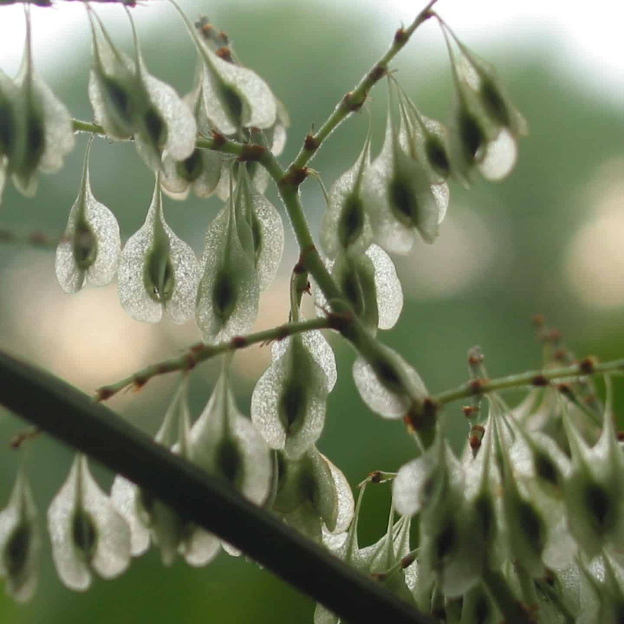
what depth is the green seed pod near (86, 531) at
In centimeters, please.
9.0 cm
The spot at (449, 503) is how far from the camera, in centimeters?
8.8 cm
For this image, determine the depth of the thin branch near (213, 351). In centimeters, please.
8.7 cm
